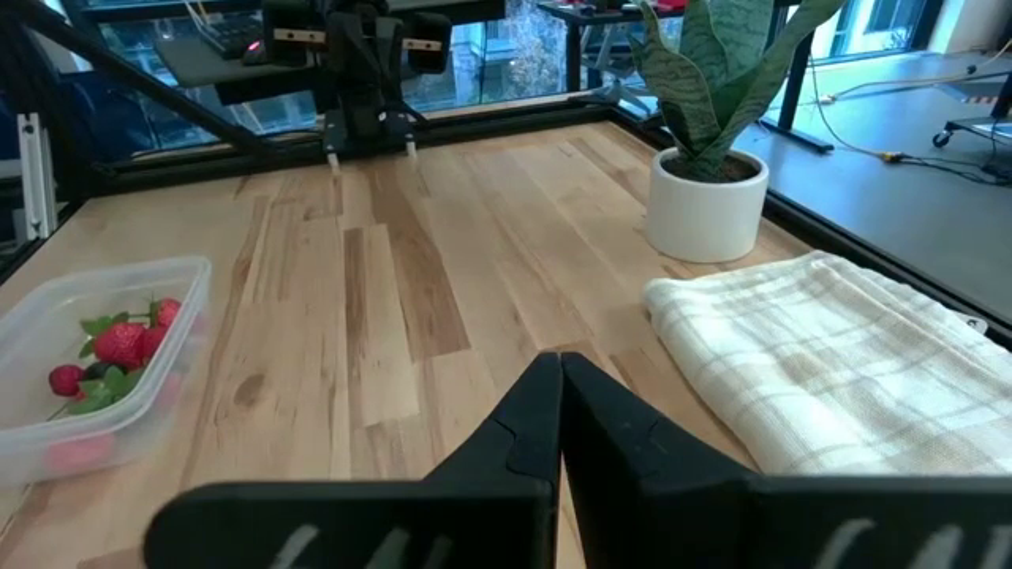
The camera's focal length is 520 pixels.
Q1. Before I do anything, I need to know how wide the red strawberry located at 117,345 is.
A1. 3.2 centimetres

